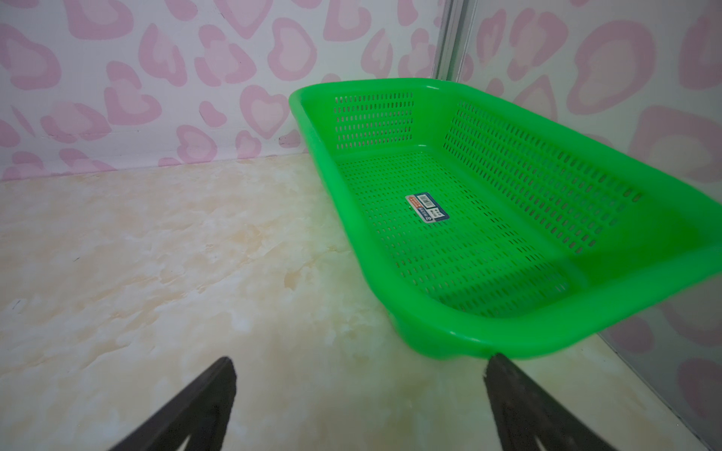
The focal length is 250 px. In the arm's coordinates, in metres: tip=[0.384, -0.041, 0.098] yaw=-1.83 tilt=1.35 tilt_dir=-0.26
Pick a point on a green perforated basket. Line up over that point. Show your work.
Green perforated basket: at (508, 332)
Where the gripper would land: (354, 439)
Offset right in the picture ~ 0.063 m
Offset up in the picture ~ 0.015 m
Picture right, in the arm's axes = (cos(yaw), sin(yaw)) = (cos(-1.83), sin(-1.83)) = (-0.256, -0.967)
Picture up, in the arm's axes = (-sin(yaw), cos(yaw)) = (0.967, -0.256)
Move = offset right * picture right + offset up * picture up = 0.063 * (-0.256, -0.967) + 0.015 * (0.967, -0.256) = (-0.002, -0.065) m
Goal = tip + move = (0.384, -0.041) + (-0.002, -0.065) = (0.382, -0.106) m
Distance to move = sqrt((-0.002)**2 + (-0.065)**2) = 0.065 m
Lined up before the move (within 0.02 m)? 0.065 >= 0.02, so no
